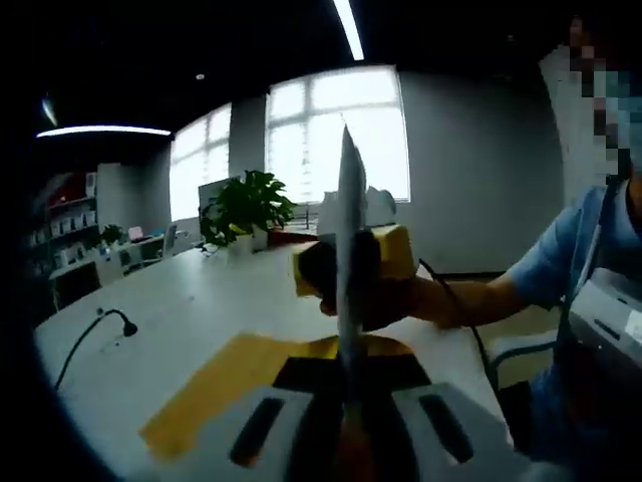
- Check the photo: how much farther is the white table at pixel (201, 301) than the small yellow-brown board at pixel (221, 387)?
[A] 49.6 centimetres [B] 24.8 centimetres
- B
- How far do you reckon the small yellow-brown board at pixel (221, 387) is from the potted plant at pixel (241, 206)?
[A] 80.4 centimetres [B] 41.3 centimetres
- A
- How far back from the lens is the potted plant at pixel (241, 206)?
[A] 25.5 centimetres [B] 45.7 centimetres [C] 82.1 centimetres [D] 147.5 centimetres
- C
